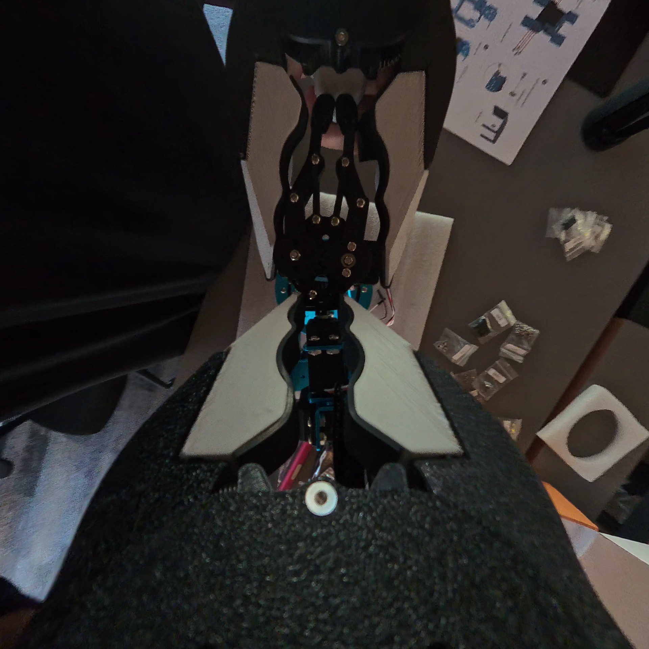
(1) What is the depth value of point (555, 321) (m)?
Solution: 0.414 meters
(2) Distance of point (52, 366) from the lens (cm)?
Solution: 23.2 centimeters
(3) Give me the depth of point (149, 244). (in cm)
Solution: 24.4 centimeters
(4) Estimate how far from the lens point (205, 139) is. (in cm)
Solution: 24.7 centimeters
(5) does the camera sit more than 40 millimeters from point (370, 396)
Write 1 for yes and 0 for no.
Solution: 1
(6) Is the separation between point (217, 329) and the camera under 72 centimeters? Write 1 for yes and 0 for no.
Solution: 1
